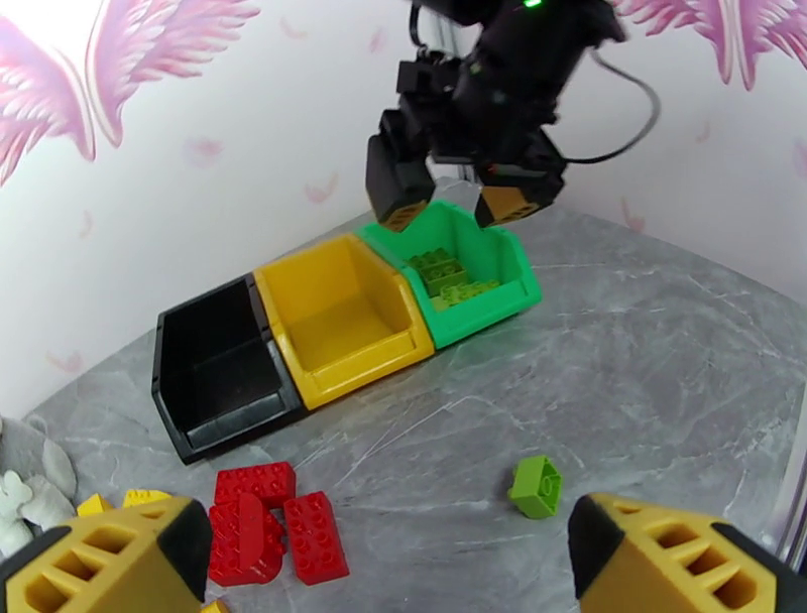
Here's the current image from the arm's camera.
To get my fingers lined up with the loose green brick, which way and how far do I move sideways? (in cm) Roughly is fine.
9 right
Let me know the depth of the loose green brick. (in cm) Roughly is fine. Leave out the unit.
23
